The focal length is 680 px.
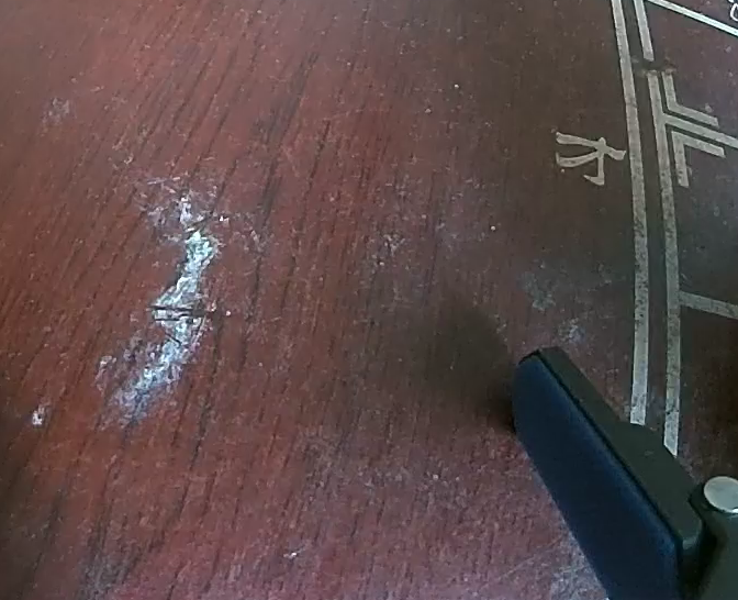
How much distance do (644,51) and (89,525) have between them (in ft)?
0.541

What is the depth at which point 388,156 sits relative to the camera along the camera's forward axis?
0.131 metres

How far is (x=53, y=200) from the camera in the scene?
11.4 cm

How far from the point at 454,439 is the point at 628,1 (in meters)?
0.131

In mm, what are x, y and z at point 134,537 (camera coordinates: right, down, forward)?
(-34, 38, 96)

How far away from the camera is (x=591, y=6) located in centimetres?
16.2

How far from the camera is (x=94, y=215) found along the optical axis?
115mm

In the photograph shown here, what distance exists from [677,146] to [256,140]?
0.099 meters

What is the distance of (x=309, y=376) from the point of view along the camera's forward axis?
111 mm

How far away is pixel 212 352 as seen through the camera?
0.359 feet

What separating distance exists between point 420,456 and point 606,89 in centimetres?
9.8

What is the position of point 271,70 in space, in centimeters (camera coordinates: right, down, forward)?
(-2.0, -4.8, 13.6)

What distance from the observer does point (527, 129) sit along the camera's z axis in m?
0.140

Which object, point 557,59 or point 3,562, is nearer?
point 3,562

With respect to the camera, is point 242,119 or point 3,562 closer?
point 3,562

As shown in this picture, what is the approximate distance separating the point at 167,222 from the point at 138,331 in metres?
0.021

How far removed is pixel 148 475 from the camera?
0.328 feet

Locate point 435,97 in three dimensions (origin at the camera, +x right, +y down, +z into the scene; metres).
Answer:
(0.015, -0.043, 0.139)

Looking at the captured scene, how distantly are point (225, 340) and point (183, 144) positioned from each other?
41mm

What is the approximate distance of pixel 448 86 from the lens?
14.1 cm
